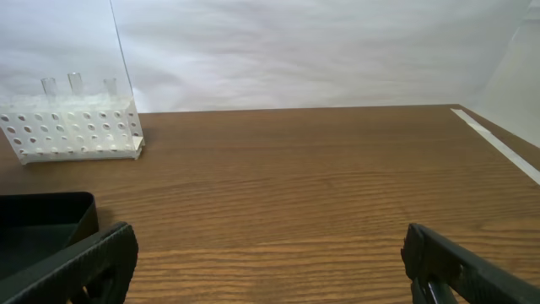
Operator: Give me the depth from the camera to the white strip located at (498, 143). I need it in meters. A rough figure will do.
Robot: about 0.52 meters
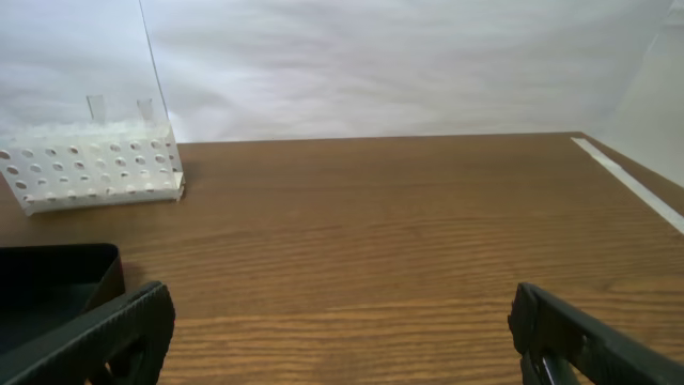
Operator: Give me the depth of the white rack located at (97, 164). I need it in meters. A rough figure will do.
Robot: about 0.41 meters
